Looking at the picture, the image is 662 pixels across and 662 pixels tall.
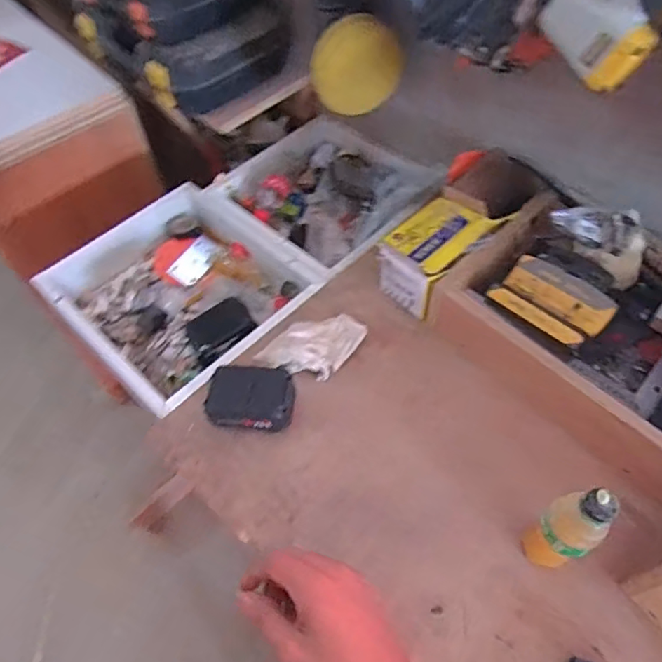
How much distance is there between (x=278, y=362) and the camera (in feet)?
2.541

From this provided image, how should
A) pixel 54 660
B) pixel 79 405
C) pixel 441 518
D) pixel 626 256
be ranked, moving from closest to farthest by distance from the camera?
pixel 441 518 < pixel 626 256 < pixel 54 660 < pixel 79 405

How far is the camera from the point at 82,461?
5.220ft

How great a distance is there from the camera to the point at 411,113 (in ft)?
3.169

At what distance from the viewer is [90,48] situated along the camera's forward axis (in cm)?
111.3

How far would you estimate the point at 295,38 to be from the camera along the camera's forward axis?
996mm

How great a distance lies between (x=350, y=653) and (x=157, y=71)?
0.980 metres

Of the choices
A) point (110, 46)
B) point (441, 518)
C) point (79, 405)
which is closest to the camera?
point (441, 518)

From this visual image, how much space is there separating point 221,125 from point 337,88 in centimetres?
26.9

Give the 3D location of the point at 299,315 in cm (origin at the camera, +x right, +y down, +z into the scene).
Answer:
(-4.9, -2.5, 84.2)

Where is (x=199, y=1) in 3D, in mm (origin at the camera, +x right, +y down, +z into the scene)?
(-231, -580, 938)

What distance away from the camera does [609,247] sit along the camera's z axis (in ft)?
2.465

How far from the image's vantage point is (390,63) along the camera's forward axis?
0.890 m

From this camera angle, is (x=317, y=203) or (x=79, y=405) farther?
(x=79, y=405)

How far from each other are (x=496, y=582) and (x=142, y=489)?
1.035m

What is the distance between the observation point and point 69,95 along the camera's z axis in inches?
48.02

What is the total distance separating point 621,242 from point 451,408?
1.085ft

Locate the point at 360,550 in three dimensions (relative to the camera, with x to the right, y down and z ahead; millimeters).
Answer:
(36, 267, 648)

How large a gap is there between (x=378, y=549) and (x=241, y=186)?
2.444 ft

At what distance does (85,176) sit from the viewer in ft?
3.619

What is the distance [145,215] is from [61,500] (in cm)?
99.7

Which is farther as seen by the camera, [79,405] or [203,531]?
[79,405]

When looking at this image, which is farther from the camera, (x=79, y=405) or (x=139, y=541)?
(x=79, y=405)
